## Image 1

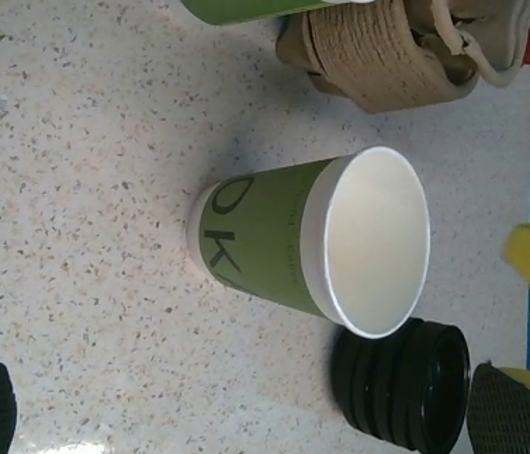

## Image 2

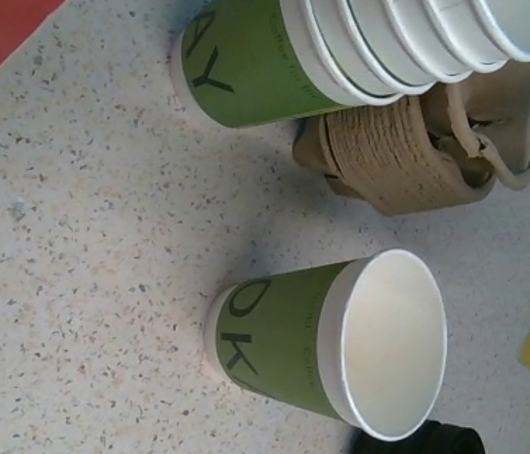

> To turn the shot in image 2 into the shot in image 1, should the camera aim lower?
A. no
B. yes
B.
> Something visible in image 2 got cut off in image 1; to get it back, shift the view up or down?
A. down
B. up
B.
